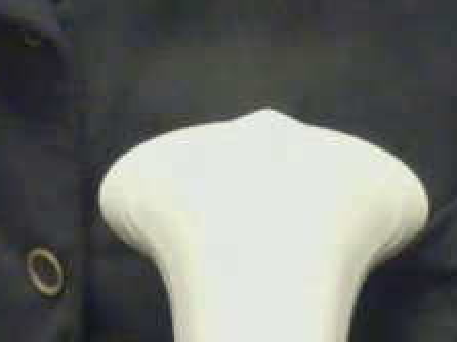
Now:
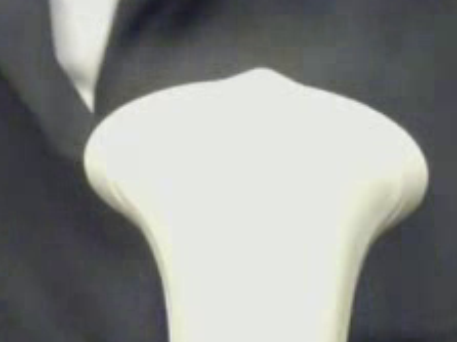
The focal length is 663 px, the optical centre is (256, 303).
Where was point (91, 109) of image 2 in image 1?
out of view
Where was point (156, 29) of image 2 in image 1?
out of view
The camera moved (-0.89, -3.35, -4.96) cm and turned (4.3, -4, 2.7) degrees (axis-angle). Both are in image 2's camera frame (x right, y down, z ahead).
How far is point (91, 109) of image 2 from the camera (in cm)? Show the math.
In image 1: out of view, so can't triangulate
Depth ≈ 31.9 cm
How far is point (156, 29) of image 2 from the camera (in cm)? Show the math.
In image 1: out of view, so can't triangulate
Depth ≈ 29.1 cm
